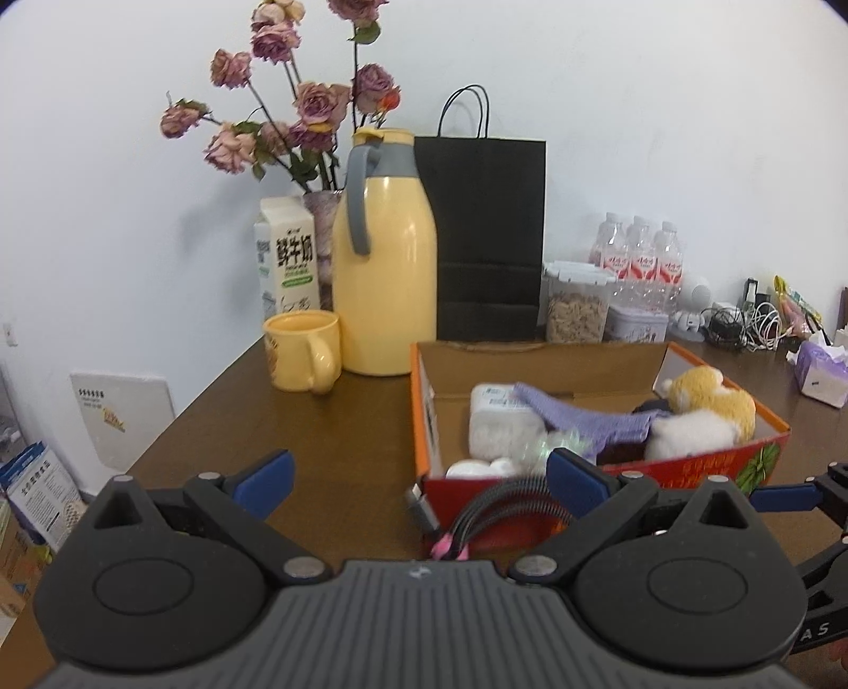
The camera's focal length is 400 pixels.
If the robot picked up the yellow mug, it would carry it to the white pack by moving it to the right in the frame.
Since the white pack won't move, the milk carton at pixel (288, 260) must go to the right in the image to meet it.
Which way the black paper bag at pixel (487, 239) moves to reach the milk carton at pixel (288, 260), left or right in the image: left.
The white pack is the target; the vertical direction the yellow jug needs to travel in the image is down.
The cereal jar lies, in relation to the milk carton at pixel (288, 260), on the right side of it in the image.
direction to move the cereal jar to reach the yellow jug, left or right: left
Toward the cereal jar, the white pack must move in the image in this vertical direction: up.
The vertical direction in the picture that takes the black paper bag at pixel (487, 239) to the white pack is down.
